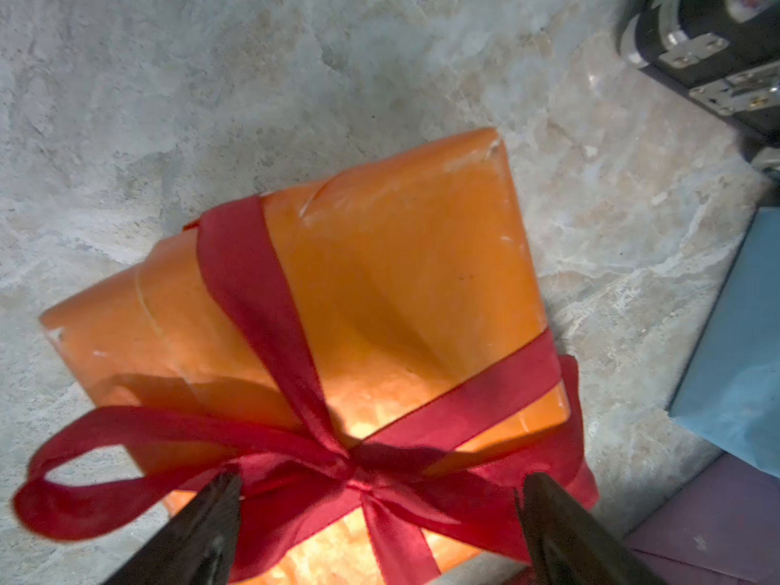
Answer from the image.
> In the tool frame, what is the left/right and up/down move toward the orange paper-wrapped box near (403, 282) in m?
Approximately 0.007 m to the right and 0.048 m up.
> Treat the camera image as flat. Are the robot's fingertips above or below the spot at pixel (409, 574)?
The robot's fingertips appear above the spot at pixel (409, 574) in the camera image.
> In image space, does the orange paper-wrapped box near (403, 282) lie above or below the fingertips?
The orange paper-wrapped box near (403, 282) appears above the fingertips in the image.
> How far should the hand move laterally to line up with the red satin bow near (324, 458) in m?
Around 0.016 m to the left.
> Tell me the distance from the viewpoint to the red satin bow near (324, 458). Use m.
0.097 m or so.
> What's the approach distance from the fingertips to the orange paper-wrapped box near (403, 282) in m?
About 0.026 m along the axis.
